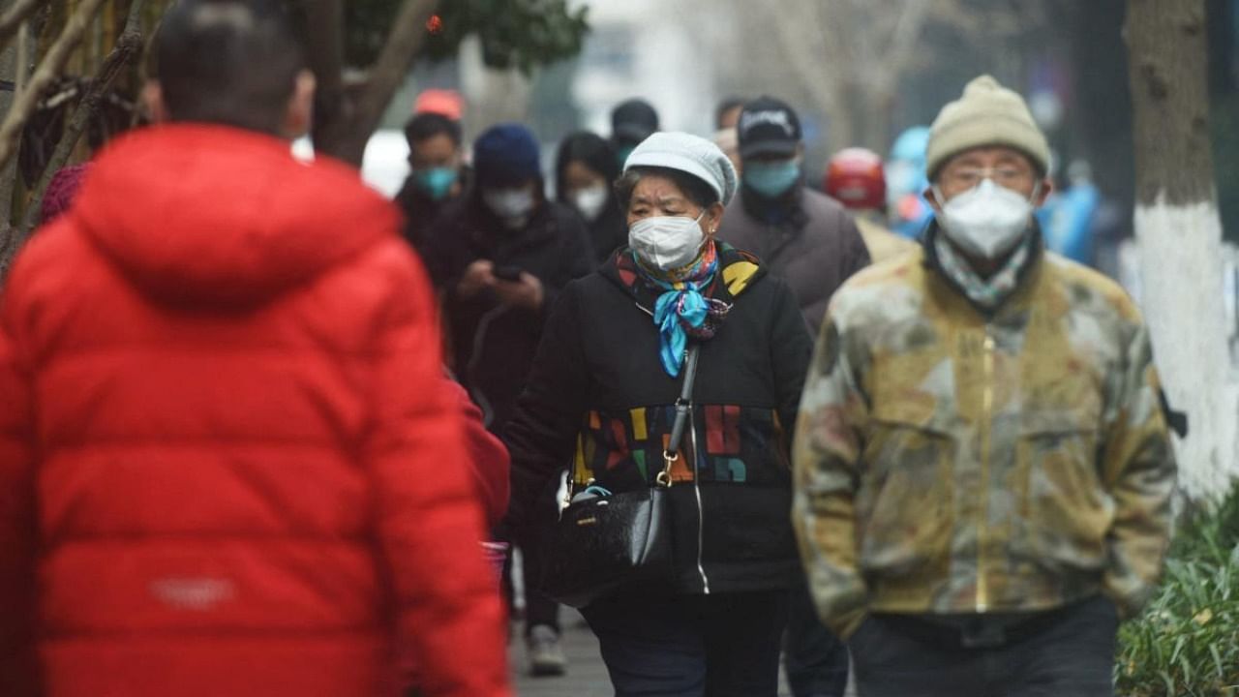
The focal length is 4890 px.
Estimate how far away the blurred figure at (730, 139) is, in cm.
2289.8
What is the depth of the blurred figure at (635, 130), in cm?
2218.7
